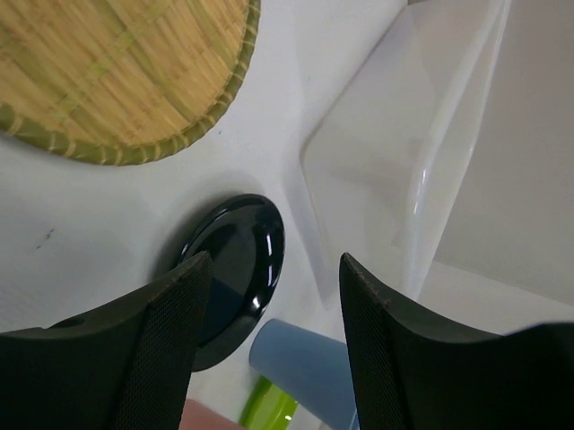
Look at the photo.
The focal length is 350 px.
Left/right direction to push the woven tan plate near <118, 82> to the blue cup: right.
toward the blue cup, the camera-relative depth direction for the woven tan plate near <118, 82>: farther
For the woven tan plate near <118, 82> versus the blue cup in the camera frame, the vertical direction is up.
